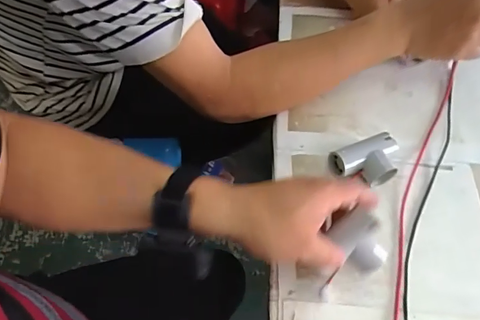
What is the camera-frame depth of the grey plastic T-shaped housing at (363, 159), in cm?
43.9
